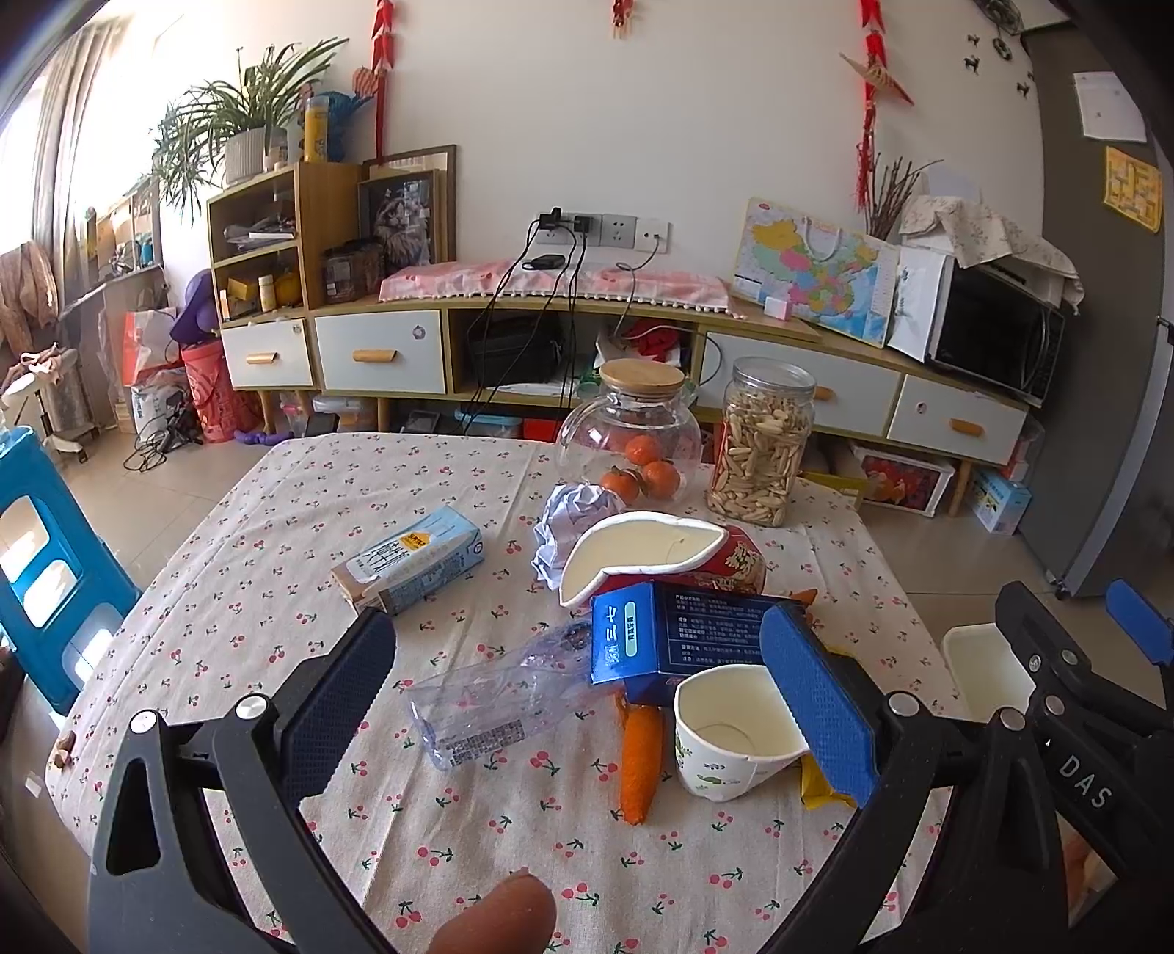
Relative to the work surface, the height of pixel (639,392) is 12 centimetres.
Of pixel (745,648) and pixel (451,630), pixel (745,648) is higher.
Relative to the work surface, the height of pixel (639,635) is 8 centimetres.
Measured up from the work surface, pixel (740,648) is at 7 centimetres.
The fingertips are 16 centimetres off the work surface.
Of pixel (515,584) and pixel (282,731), pixel (515,584) is lower.
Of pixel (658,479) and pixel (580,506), pixel (658,479) is lower.
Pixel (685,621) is 8 centimetres above the work surface.
